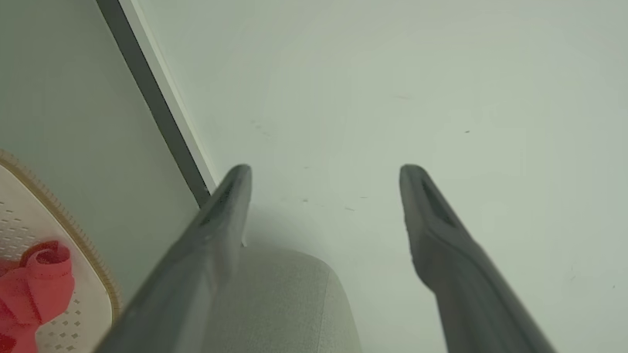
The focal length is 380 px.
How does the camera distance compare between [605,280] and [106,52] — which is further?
[605,280]

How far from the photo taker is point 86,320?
452mm

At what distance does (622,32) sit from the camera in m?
0.522

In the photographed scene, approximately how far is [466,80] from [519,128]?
0.453ft

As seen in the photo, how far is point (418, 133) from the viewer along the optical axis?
683 millimetres

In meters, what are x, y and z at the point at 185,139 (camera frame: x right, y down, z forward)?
(-0.257, -0.075, 0.758)

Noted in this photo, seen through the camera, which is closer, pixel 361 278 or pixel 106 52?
pixel 106 52

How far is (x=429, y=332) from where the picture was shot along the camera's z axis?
40.26 inches

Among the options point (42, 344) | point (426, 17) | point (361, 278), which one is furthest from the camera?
point (361, 278)

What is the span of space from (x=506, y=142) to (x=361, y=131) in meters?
0.263

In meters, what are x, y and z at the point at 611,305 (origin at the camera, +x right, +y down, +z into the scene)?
(0.710, 0.309, 0.852)

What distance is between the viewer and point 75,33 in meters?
0.599

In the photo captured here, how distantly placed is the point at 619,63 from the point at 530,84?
0.431 feet

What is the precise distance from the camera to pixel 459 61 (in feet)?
1.949

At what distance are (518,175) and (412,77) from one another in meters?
0.290

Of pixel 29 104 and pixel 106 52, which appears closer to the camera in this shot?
pixel 29 104

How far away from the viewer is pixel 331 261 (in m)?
0.918

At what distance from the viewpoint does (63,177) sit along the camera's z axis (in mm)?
566

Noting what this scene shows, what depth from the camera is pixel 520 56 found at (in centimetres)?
57.2

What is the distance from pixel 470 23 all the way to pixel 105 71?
620 mm

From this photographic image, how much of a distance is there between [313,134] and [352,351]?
46.6 centimetres

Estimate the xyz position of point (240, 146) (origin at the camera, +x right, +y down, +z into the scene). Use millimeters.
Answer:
(-146, -61, 759)

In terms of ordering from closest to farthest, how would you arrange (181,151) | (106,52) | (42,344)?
1. (42,344)
2. (106,52)
3. (181,151)
